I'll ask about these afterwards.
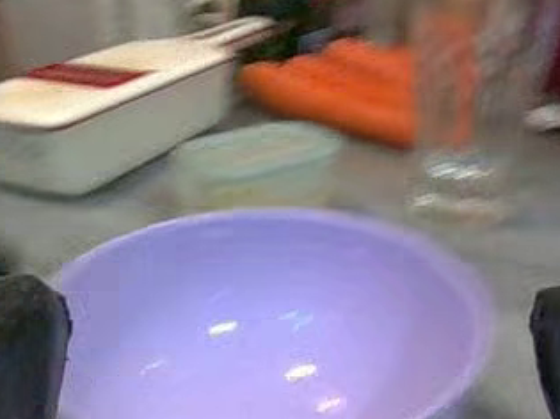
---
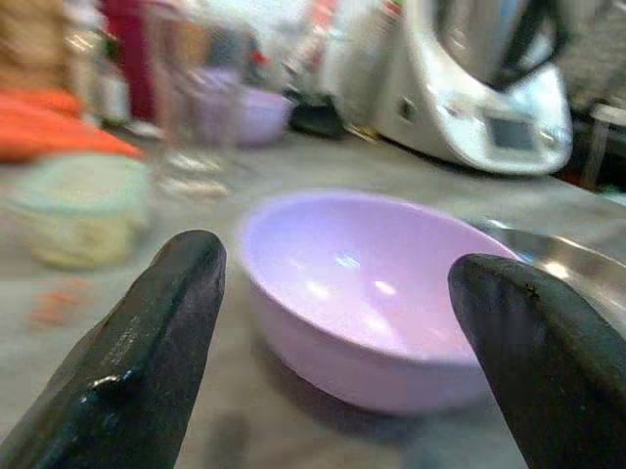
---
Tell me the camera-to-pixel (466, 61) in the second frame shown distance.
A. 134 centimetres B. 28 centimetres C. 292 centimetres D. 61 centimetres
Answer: D
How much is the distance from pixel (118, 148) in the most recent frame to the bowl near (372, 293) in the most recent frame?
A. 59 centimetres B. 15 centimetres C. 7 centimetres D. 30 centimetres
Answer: D
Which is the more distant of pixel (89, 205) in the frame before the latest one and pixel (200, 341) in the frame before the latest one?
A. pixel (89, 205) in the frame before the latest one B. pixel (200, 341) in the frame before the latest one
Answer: A
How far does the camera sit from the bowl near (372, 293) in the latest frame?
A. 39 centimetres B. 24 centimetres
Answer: B
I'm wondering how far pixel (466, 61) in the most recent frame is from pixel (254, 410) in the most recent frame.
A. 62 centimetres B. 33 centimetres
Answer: A
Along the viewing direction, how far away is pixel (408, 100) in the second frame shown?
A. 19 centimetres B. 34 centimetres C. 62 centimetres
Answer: C
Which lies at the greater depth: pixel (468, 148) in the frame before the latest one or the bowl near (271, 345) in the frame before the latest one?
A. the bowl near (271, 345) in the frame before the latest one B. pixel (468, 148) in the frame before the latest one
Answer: B
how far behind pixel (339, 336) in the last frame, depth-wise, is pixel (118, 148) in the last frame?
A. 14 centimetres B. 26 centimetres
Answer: B
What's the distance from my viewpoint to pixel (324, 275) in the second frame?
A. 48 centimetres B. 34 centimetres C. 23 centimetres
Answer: C
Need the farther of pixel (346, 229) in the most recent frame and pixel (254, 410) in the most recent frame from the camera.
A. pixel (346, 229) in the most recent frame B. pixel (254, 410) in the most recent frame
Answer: A
